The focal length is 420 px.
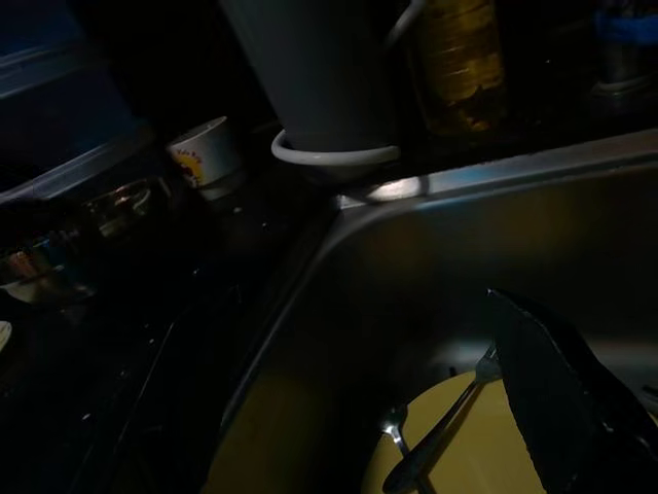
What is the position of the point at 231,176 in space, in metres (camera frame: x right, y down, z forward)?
(-0.122, -0.076, 0.523)

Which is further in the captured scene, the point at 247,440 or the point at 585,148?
the point at 585,148

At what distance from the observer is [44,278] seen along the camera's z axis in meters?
0.355

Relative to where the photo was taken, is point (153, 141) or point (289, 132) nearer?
point (289, 132)

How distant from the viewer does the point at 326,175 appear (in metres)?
0.410

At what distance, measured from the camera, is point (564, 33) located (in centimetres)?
37.3

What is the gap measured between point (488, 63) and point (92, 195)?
441 millimetres

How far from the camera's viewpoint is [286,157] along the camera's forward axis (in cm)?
39.6

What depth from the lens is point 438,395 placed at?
13.85 inches

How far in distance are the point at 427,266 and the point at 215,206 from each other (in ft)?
0.871

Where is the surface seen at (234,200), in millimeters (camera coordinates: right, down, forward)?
(-112, -44, 498)

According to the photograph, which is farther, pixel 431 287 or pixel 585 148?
pixel 431 287

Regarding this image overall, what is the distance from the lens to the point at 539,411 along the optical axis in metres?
0.082

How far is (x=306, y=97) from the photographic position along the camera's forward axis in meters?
0.370

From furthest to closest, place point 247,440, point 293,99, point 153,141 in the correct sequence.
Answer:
1. point 153,141
2. point 293,99
3. point 247,440

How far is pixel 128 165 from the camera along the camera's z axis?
1.614ft

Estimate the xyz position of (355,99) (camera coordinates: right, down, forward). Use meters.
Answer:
(0.025, -0.124, 0.372)

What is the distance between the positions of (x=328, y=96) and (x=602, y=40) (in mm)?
222

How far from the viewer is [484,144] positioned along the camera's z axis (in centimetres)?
36.8

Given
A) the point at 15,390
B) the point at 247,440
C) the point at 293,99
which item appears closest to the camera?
the point at 247,440

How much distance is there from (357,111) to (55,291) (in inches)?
12.45

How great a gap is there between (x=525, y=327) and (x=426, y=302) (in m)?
0.330

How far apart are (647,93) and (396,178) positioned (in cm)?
20.9
